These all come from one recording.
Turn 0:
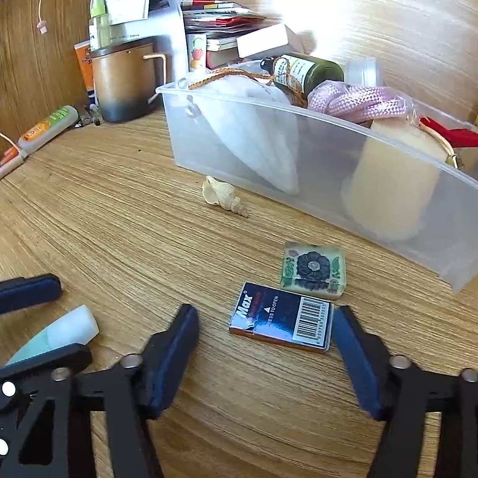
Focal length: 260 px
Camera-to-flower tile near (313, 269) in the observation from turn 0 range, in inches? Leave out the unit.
5.3

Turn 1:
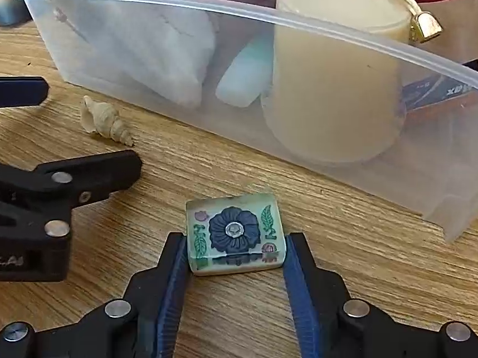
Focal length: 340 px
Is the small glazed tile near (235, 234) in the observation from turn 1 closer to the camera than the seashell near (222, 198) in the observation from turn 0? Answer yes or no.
yes

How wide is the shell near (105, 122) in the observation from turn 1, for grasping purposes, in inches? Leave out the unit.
0.7

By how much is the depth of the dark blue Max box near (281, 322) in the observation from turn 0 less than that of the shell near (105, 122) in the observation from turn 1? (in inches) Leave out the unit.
1.9

